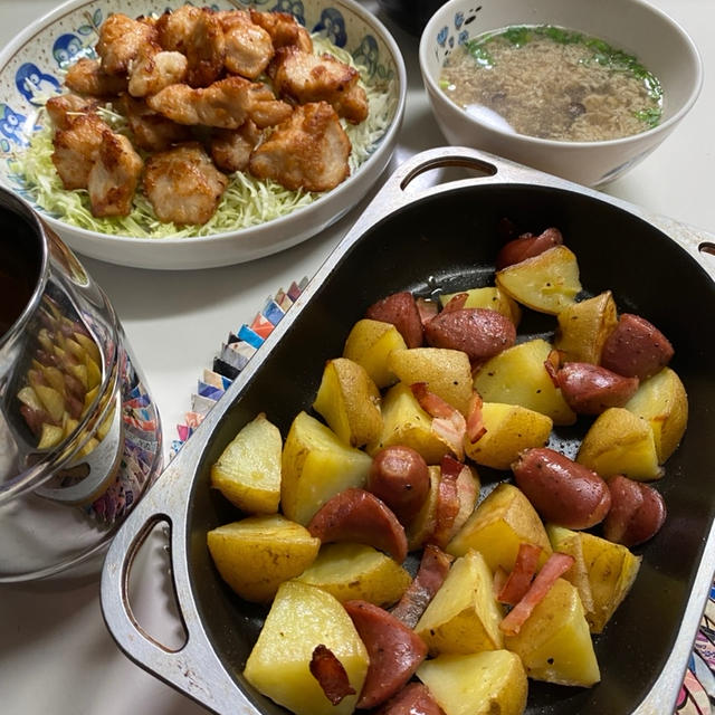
What is the longest dimension of the fried chicken piece at [221, 104], in cm? Just the number.
Answer:
7.4
To grasp the roasted potato chunk at [316, 468], what opening width is needed, in cm? Just the number.
Answer:
3.6
What's the straight distance from the wedge of potato at [358, 574] over to the fried chicken piece at [221, 104], in cm? Just the number.
Answer:
25.9
Roughly how far is the roasted potato chunk at [316, 468] from the pile of fried chicken at [202, 111] in the actual scene, in cm? Just the number.
Answer:
21.4
